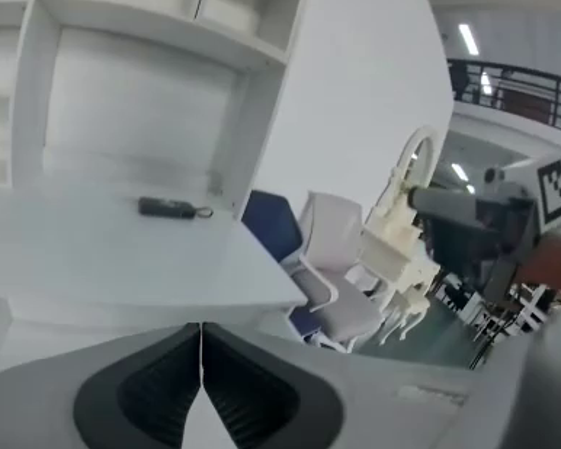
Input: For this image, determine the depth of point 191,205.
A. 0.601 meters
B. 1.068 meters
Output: A
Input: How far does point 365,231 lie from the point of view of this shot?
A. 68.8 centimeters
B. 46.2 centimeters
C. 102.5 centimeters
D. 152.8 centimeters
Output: D
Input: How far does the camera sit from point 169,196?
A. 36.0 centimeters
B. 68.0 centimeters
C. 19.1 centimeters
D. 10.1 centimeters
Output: B
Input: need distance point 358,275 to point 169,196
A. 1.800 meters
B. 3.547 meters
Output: A
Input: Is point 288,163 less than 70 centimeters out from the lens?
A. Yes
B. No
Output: B
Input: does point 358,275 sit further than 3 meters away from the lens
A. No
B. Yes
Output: A
